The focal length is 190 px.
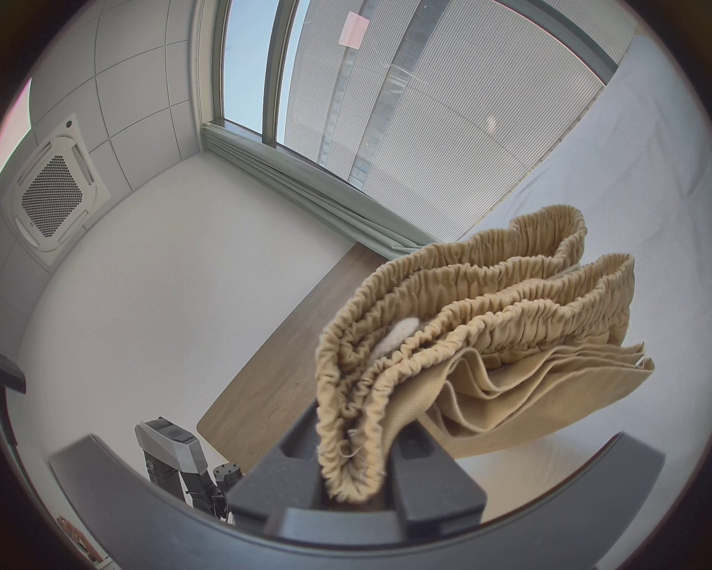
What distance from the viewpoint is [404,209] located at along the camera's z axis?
3.900 feet

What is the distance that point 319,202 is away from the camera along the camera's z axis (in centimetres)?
121.3

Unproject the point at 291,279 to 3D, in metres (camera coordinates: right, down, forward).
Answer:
(-0.383, -0.041, 1.126)

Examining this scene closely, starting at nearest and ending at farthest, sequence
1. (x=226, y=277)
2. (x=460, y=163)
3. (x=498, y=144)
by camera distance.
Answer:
1. (x=498, y=144)
2. (x=460, y=163)
3. (x=226, y=277)

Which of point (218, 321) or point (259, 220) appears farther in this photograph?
point (259, 220)

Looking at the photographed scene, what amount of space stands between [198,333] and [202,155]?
2014 millimetres

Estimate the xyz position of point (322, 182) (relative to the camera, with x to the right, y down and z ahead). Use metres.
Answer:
(-0.211, -0.660, 1.135)

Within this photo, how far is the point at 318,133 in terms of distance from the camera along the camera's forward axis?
1101mm

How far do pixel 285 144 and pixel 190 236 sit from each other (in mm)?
1021

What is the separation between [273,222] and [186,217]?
2.381 feet

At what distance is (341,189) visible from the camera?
1110mm

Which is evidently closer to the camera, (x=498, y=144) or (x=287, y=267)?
(x=498, y=144)

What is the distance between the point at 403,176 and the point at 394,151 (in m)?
0.156

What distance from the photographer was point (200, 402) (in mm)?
673

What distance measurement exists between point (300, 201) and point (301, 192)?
6.8 centimetres

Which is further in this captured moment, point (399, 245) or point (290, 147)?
point (290, 147)

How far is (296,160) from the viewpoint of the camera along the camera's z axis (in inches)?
45.29

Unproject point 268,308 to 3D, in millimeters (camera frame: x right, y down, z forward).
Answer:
(-481, 122, 1007)

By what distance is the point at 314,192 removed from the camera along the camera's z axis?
1.207 metres

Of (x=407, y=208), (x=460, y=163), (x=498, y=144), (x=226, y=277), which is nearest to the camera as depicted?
(x=498, y=144)

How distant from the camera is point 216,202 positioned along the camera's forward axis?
1256 millimetres

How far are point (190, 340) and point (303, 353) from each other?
0.621 m

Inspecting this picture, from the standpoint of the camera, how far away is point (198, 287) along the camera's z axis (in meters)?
0.945
